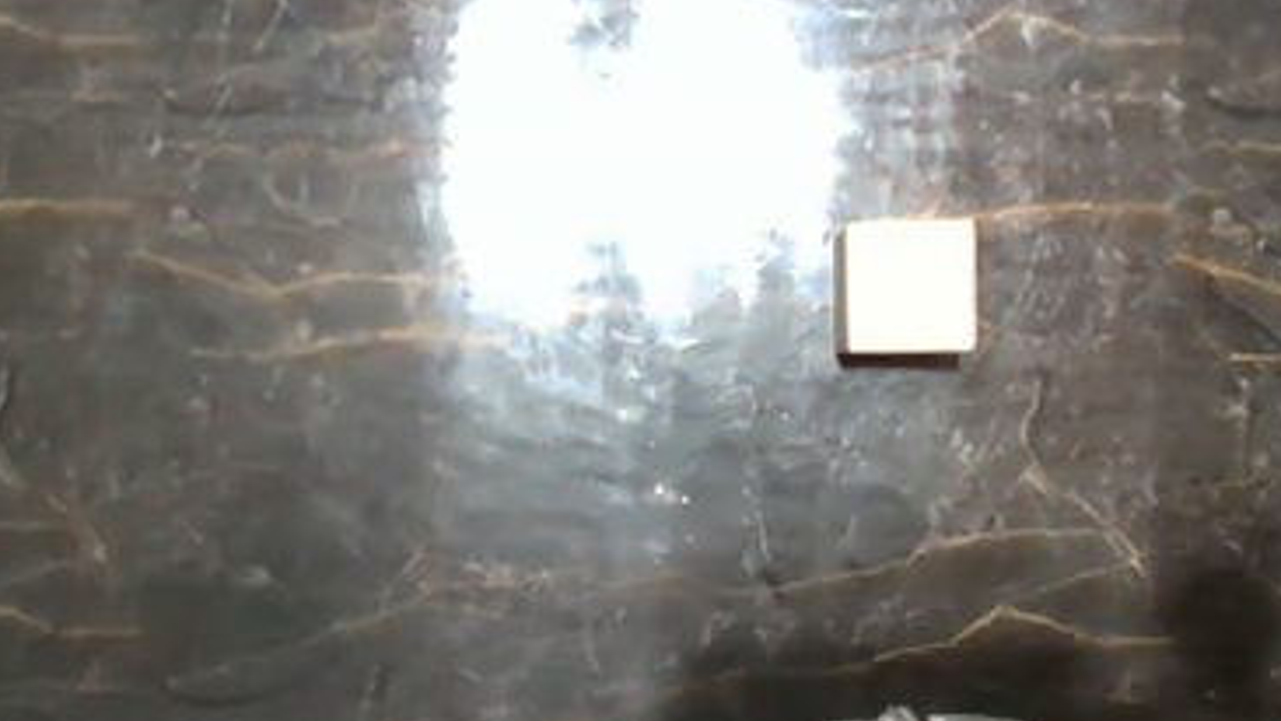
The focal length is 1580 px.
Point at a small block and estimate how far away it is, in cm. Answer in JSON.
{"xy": [901, 257], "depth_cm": 36.5}
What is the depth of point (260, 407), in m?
0.397
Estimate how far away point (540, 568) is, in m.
0.395
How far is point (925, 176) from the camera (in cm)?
39.2
